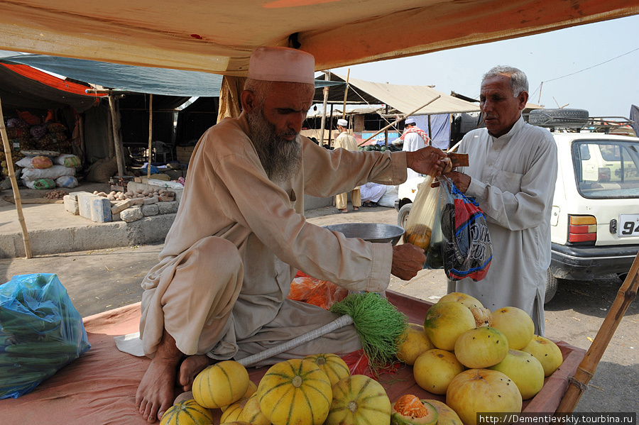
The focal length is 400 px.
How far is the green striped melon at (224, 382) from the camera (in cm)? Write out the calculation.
Edge pixels: (192, 384), (249, 384)
True size: about 23.4 cm
Apparent size = 249 - 192 = 57 px
Distance from the camera = focal length * true size / apparent size = 400 * 23.4 / 57 = 164.2 cm
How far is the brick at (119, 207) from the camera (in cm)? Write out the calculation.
Edge pixels: (111, 211), (130, 201)
True size: about 38.7 cm
Apparent size = sqrt((130 - 111)^2 + (211 - 201)^2) = 21 px
Distance from the camera = focal length * true size / apparent size = 400 * 38.7 / 21 = 737.1 cm
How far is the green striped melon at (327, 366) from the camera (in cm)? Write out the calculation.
Edge pixels: (309, 355), (337, 382)
True size: about 16.6 cm
Apparent size = sqrt((337 - 309)^2 + (382 - 355)^2) = 39 px
Distance from the camera = focal length * true size / apparent size = 400 * 16.6 / 39 = 170.3 cm
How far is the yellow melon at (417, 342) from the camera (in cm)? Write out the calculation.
Edge pixels: (397, 356), (426, 332)
True size: about 19.4 cm
Apparent size = sqrt((426 - 397)^2 + (356 - 332)^2) = 38 px
Distance from the camera = focal length * true size / apparent size = 400 * 19.4 / 38 = 204.2 cm
